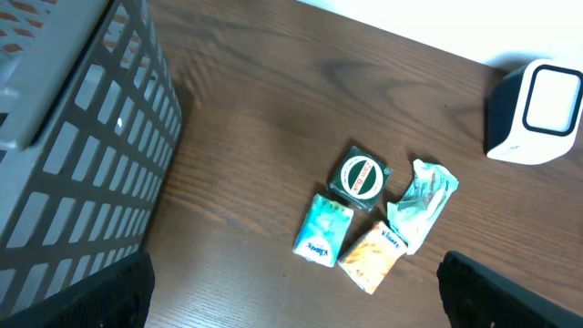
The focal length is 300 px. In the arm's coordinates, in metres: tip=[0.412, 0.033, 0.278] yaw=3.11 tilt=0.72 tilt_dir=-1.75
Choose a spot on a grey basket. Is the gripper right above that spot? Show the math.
Grey basket: pixel (92, 113)
Going straight down, the gripper lands at: (263, 249)
Error right in the picture ≈ -0.103 m
Error up in the picture ≈ 0.076 m
Picture right, in the arm's axes = (cos(yaw), sin(yaw)) = (cos(3.11), sin(3.11)) = (-1.000, 0.032)
Picture up, in the arm's axes = (-sin(yaw), cos(yaw)) = (-0.032, -1.000)
Move = error right * picture right + error up * picture up = -0.103 * (-1.000, 0.032) + 0.076 * (-0.032, -1.000) = (0.101, -0.079) m
New position = tip + move = (0.412, 0.033) + (0.101, -0.079) = (0.513, -0.046) m
Length of the move = sqrt(0.101^2 + (-0.079)^2) = 0.128 m
Lined up (within 0.02 m)? 0.128 >= 0.02, so no
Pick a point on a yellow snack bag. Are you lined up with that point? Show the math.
Yellow snack bag: pixel (367, 262)
Going straight down, the gripper lands at: (263, 249)
Error right in the picture ≈ 0.123 m
Error up in the picture ≈ -0.015 m
Picture right, in the arm's axes = (cos(yaw), sin(yaw)) = (cos(3.11), sin(3.11)) = (-1.000, 0.032)
Picture up, in the arm's axes = (-sin(yaw), cos(yaw)) = (-0.032, -1.000)
Move = error right * picture right + error up * picture up = 0.123 * (-1.000, 0.032) + (-0.015) * (-0.032, -1.000) = (-0.123, 0.019) m
New position = tip + move = (0.412, 0.033) + (-0.123, 0.019) = (0.289, 0.052) m
Length of the move = sqrt((-0.123)^2 + 0.019^2) = 0.124 m
Lined up (within 0.02 m)? 0.124 >= 0.02, so no
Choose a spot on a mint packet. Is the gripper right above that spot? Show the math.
Mint packet: pixel (412, 214)
Going straight down, the gripper lands at: (263, 249)
Error right in the picture ≈ 0.179 m
Error up in the picture ≈ 0.042 m
Picture right, in the arm's axes = (cos(yaw), sin(yaw)) = (cos(3.11), sin(3.11)) = (-1.000, 0.032)
Picture up, in the arm's axes = (-sin(yaw), cos(yaw)) = (-0.032, -1.000)
Move = error right * picture right + error up * picture up = 0.179 * (-1.000, 0.032) + 0.042 * (-0.032, -1.000) = (-0.180, -0.036) m
New position = tip + move = (0.412, 0.033) + (-0.180, -0.036) = (0.232, -0.003) m
Length of the move = sqrt((-0.180)^2 + (-0.036)^2) = 0.184 m
Lined up (within 0.02 m)? 0.184 >= 0.02, so no
